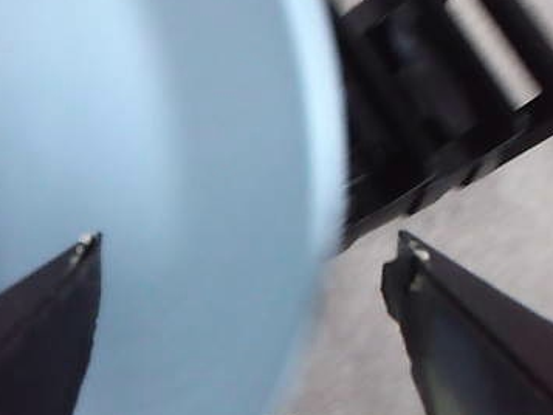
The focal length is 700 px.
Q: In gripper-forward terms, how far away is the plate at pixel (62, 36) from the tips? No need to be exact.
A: Estimated 80 millimeters.
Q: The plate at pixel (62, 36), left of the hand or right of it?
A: Left.
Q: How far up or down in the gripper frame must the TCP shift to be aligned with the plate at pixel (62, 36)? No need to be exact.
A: Should be 23 millimeters up.
